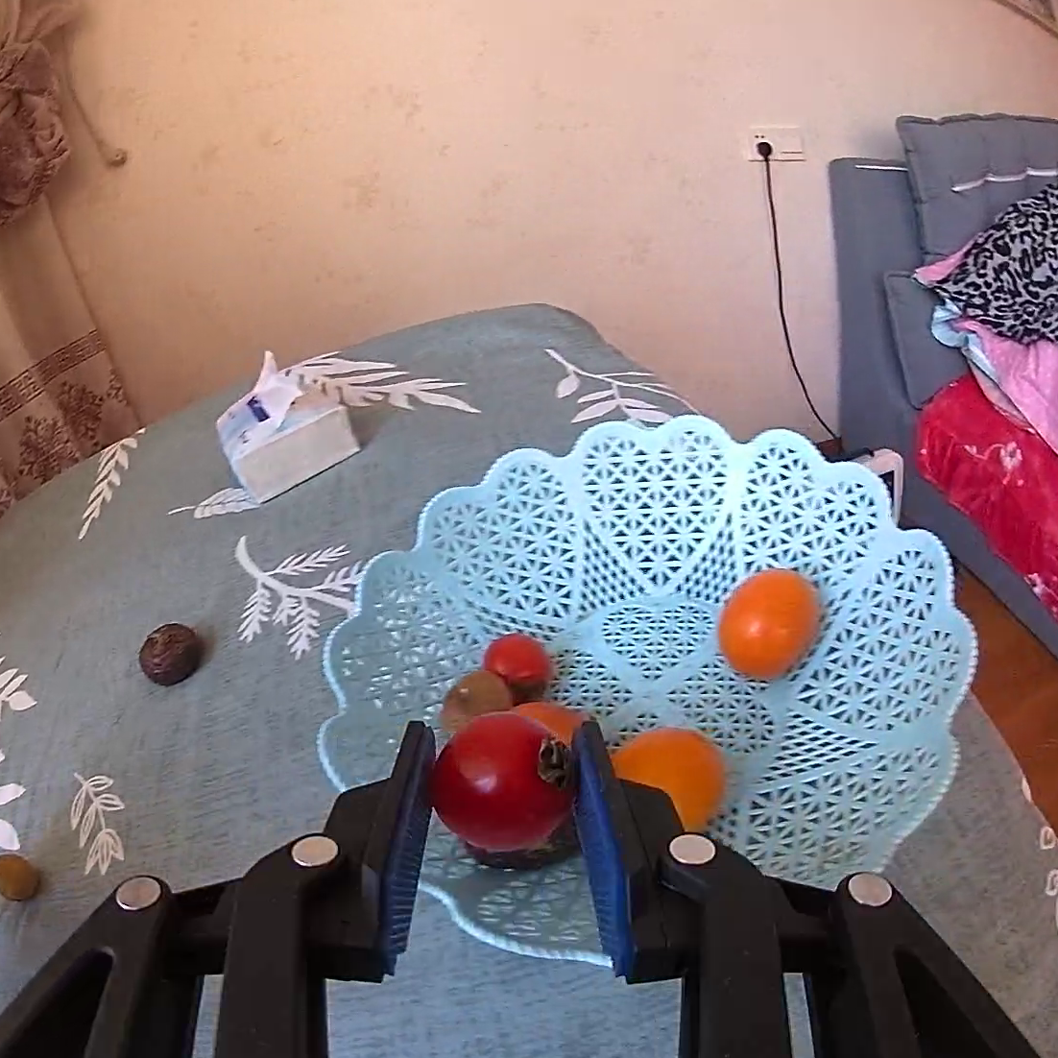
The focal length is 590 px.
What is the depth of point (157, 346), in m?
1.018
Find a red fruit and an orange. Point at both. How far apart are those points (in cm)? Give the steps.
Red fruit: at (501, 788), depth ~ 10.7 cm
Orange: at (768, 624), depth ~ 18.8 cm
Gap across the image ~ 9.6 cm
Depth gap = 18.8 - 10.7 = 8.1 cm
Straight-line distance = sqrt(gap across the image**2 + depth gap**2) = sqrt(9.6**2 + 8.1**2) = 12.6 cm
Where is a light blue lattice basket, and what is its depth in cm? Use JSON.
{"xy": [613, 550], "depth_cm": 26.1}
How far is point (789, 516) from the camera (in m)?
0.220
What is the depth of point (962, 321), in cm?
87.2
